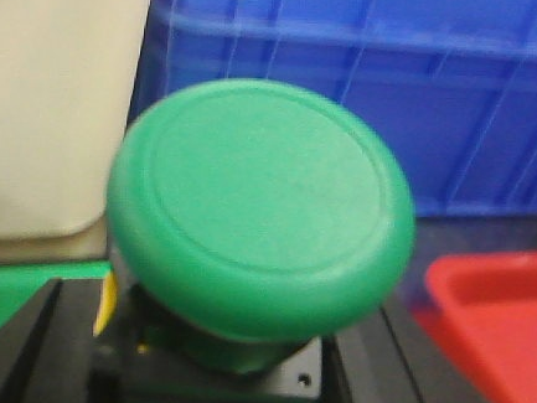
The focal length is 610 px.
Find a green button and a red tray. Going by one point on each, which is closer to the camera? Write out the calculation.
Green button: at (259, 208), depth ≈ 7.5 cm
Red tray: at (530, 324), depth ≈ 44.6 cm
Depths: 7.5 < 44.6
Closer: green button
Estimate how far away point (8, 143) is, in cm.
36.1
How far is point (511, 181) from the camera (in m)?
0.548
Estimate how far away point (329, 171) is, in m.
0.079
